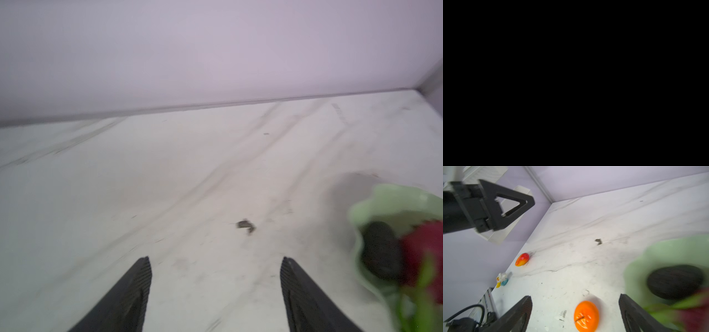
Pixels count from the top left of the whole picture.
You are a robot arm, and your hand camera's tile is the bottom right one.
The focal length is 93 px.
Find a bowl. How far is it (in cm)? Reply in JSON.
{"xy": [666, 255], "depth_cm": 19.3}
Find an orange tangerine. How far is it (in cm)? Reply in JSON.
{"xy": [586, 316], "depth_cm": 20.8}
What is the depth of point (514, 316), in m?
0.071
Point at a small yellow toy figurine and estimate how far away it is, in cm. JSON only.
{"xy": [502, 279], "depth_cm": 49.4}
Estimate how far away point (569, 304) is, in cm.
28.2
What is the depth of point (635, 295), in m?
0.175
